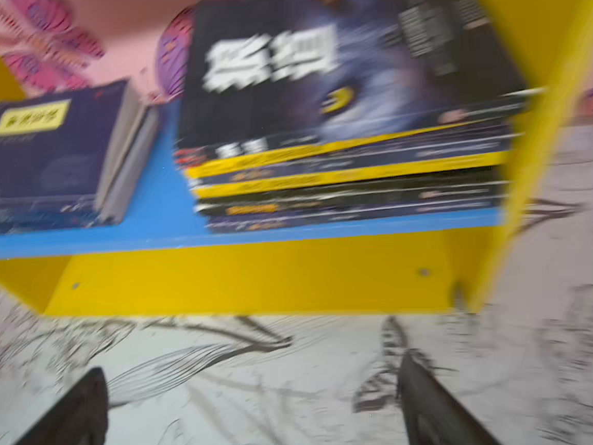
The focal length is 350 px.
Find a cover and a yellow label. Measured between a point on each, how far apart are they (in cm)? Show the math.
Cover: pixel (328, 67), depth: about 23.5 cm
Yellow label: pixel (43, 116), depth: about 36.7 cm
Offset in the image plane: about 27.2 cm
Depth offset = 36.7 - 23.5 = 13.2 cm
Total distance = sqrt(offset in the image plane^2 + depth offset^2) = sqrt(27.2^2 + 13.2^2) = 30.2 cm
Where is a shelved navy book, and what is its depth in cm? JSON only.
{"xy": [61, 153], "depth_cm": 33.2}
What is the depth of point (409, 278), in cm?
35.4
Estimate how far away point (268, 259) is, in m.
0.413
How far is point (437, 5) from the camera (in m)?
0.238
